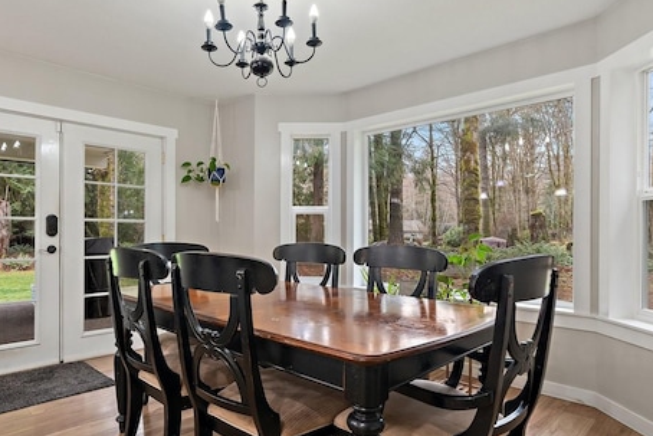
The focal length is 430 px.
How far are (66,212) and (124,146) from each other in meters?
0.79

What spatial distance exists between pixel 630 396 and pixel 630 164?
134 cm

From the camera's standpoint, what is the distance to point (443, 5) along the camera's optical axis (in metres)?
2.68

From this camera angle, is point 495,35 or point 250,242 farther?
point 250,242

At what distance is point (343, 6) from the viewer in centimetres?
268

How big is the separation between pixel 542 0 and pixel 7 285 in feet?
13.6

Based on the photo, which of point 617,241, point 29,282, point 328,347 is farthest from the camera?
point 29,282

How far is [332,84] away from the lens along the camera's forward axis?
13.1 feet

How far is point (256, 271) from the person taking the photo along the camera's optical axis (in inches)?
50.5

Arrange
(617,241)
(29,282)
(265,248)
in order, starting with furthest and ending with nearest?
1. (265,248)
2. (29,282)
3. (617,241)

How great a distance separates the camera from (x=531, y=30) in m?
3.04

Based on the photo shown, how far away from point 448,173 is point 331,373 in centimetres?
276

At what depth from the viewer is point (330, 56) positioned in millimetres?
3395

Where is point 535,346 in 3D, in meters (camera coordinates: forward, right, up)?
(1.41, 0.67, -0.42)

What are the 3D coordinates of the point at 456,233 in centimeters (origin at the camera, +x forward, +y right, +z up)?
(361, 106, -14)

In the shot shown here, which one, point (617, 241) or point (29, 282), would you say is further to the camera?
point (29, 282)

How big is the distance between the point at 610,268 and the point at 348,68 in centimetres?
235

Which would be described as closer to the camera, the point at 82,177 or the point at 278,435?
the point at 278,435

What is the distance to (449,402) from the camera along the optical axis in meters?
1.36

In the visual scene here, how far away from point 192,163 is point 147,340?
9.70ft

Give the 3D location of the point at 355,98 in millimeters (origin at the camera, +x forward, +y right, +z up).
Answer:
(4198, 269, 1118)

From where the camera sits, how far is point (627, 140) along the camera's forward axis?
2702 mm

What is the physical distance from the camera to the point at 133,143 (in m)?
3.97
